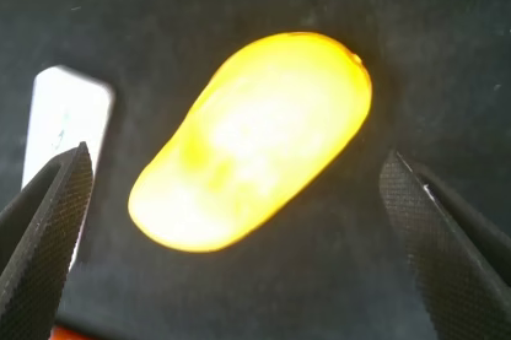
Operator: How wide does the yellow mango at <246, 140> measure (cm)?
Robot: 5.4cm
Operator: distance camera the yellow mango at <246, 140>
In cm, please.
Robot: 14.8cm
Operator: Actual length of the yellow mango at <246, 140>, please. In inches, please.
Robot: 4.6in
